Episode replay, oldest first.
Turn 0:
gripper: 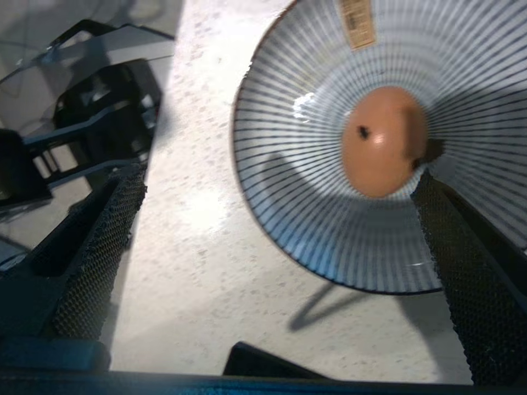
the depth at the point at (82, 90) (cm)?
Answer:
Around 87 centimeters.
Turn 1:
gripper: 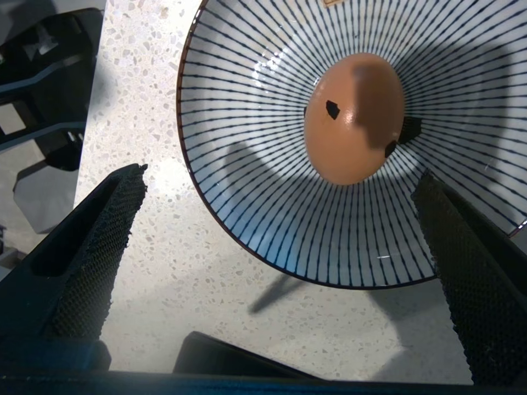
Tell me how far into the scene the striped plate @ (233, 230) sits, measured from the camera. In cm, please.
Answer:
Around 19 centimeters.
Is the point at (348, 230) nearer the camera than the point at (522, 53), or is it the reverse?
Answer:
The point at (522, 53).
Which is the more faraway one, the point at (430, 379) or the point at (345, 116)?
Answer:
The point at (430, 379).
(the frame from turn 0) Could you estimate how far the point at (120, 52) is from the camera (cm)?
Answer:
Around 83 centimeters.
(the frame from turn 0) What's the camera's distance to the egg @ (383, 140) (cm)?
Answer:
Around 17 centimeters.
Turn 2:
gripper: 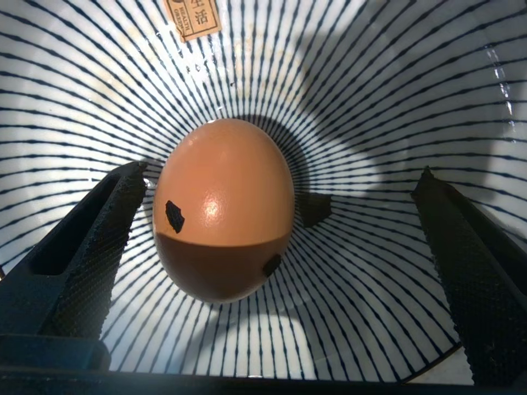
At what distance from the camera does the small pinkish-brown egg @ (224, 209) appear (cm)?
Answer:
Around 9 centimeters.
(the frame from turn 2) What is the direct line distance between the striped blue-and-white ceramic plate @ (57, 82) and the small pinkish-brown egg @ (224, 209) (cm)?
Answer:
Around 7 centimeters.
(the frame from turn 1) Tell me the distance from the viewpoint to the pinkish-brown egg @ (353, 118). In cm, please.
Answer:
Around 14 centimeters.
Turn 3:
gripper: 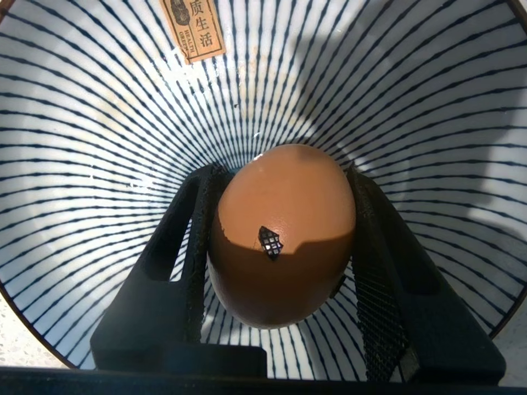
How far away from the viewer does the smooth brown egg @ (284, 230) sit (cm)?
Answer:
Around 9 centimeters.
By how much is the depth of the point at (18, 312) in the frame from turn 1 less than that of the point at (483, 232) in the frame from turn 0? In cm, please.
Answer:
3 centimeters.
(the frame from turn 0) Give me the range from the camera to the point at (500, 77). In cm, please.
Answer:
Around 18 centimeters.
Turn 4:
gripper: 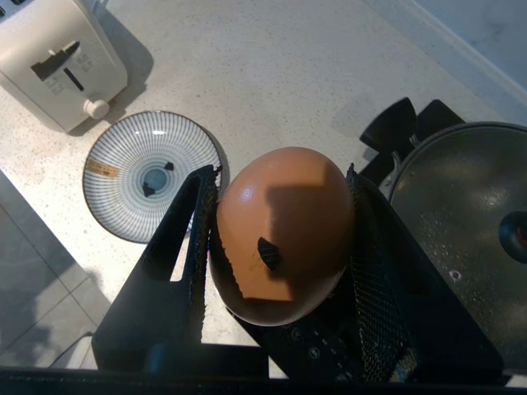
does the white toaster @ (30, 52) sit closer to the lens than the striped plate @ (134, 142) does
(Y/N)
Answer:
Y.
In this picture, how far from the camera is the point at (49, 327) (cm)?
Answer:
Around 113 centimeters.
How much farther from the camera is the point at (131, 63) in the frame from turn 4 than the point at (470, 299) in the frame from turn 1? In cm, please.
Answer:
43 centimeters.
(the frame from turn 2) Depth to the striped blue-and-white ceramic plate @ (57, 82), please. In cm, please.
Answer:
Around 11 centimeters.
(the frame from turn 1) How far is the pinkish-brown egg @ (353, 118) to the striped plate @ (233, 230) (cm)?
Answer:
Around 9 centimeters.
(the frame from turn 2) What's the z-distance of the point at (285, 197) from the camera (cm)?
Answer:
Around 9 centimeters.
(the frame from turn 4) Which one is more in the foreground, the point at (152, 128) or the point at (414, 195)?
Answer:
The point at (414, 195).
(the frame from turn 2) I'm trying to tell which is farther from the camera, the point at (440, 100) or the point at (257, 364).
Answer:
The point at (257, 364).
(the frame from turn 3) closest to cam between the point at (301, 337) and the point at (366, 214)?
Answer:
The point at (366, 214).
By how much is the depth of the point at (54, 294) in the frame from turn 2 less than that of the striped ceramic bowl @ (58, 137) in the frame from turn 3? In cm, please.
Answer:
5 centimeters.
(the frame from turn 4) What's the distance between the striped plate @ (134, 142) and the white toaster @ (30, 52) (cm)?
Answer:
Around 16 centimeters.
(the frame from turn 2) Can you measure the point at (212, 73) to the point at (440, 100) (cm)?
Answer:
Around 7 centimeters.
